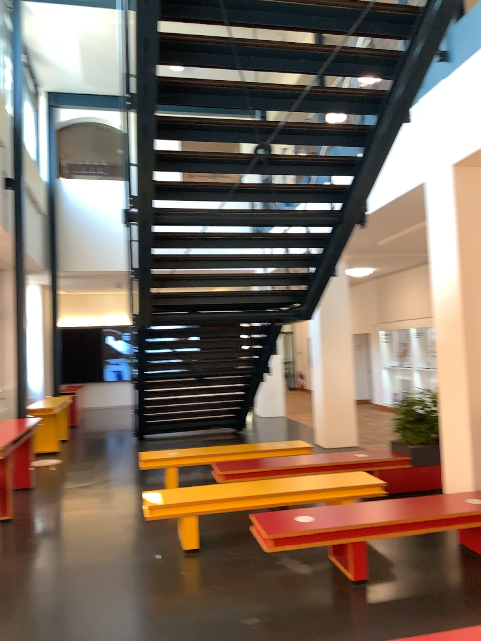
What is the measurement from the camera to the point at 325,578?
13.2 feet

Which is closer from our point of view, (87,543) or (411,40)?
(411,40)

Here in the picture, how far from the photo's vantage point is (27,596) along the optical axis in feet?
12.8

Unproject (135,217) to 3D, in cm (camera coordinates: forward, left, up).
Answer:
(494, 96, 89)

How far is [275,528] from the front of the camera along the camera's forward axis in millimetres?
3994

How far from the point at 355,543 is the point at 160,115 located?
3649 mm

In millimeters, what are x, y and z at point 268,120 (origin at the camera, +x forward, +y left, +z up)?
(4500, -241, 1630)

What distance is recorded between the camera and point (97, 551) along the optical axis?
15.2 ft

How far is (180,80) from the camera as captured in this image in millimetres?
4094

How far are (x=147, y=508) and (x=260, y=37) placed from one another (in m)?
3.96

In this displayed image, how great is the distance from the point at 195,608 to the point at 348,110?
4.02 metres

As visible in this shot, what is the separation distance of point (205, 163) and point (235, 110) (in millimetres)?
585

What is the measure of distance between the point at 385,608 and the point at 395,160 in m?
3.63

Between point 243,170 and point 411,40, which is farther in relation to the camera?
point 243,170

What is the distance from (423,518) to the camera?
13.2ft

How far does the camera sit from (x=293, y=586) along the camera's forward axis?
12.8 ft

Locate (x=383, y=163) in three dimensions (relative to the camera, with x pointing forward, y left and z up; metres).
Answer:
(4.80, -1.29, 1.36)

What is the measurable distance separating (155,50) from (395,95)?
1.93 metres

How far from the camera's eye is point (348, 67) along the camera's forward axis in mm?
4223

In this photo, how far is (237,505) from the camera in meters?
4.77
